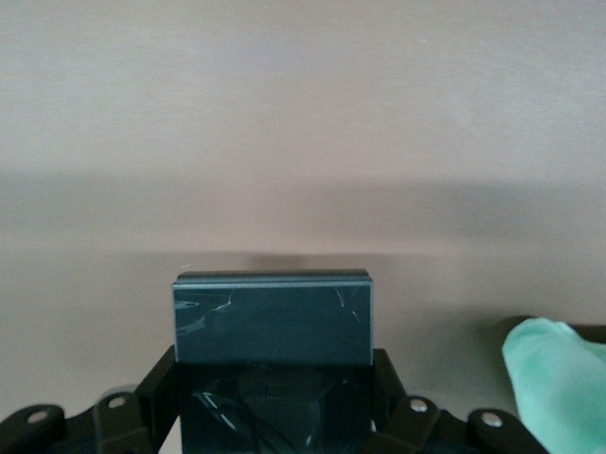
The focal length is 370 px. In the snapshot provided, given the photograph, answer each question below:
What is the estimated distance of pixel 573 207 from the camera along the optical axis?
0.20m

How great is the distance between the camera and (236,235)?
197mm

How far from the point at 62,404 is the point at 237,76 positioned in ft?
0.71

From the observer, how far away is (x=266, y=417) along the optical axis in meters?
0.13

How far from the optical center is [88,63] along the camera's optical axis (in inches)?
6.90

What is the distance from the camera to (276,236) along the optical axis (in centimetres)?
19.8

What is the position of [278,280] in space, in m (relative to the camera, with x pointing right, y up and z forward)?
(-0.009, -0.018, 0.130)

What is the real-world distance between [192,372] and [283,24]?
6.22 inches

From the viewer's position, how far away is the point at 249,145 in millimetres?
186

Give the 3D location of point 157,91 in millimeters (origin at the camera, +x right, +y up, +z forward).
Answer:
(-73, 68, 179)

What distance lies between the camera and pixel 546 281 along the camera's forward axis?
207 mm

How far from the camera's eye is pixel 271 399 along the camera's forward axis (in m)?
0.13

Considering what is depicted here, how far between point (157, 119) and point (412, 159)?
13.1 centimetres

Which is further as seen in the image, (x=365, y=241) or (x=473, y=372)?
(x=473, y=372)

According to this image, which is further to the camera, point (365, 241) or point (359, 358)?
point (365, 241)

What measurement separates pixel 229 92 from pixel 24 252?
14.1cm

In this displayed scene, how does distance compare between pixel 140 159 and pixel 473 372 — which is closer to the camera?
pixel 140 159

